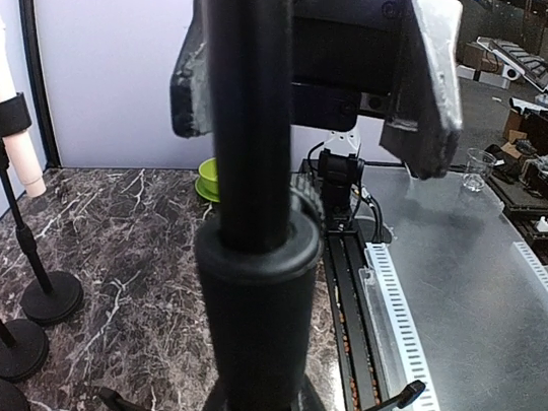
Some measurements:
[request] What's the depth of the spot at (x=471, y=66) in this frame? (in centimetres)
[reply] Roughly 76.0 centimetres
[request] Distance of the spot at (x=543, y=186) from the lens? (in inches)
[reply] Roughly 97.7 inches
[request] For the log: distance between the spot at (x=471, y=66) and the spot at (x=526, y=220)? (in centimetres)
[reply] Roughly 41.9 centimetres
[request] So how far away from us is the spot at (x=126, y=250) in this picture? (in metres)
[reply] Roughly 0.587 metres
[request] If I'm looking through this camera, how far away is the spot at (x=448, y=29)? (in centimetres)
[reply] Roughly 9.1 centimetres
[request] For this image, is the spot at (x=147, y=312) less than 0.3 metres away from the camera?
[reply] No
